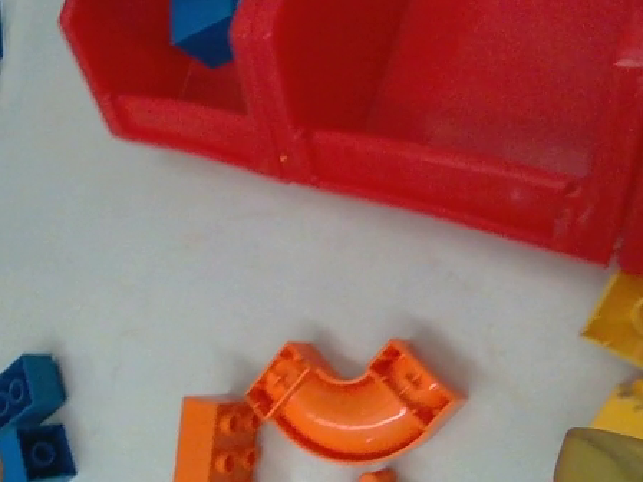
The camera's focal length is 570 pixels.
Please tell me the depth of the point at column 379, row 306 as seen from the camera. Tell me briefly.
Close to 23.6 cm.
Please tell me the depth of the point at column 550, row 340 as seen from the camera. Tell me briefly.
Close to 20.3 cm.
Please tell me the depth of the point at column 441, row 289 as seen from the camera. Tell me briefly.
Close to 22.5 cm.
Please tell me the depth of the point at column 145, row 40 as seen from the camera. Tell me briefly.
Close to 28.6 cm.
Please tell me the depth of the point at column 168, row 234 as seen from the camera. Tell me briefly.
Close to 30.2 cm.
